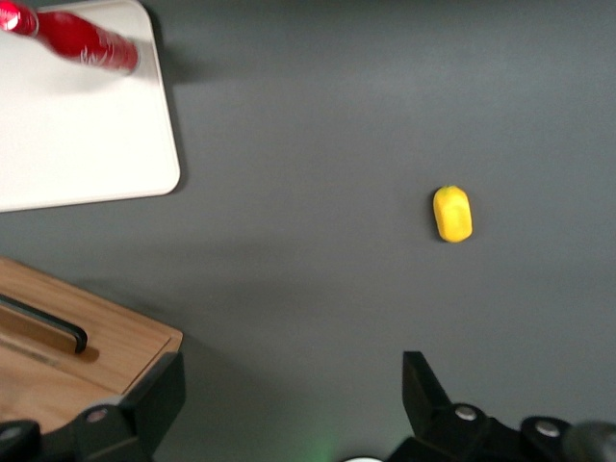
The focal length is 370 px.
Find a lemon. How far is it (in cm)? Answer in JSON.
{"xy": [450, 213], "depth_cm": 50.4}
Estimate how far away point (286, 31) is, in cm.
49.8
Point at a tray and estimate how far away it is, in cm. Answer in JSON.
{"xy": [87, 144], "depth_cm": 55.4}
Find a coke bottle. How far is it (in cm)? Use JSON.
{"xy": [85, 39], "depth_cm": 40.9}
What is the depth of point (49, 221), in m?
0.592
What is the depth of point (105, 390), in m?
0.460
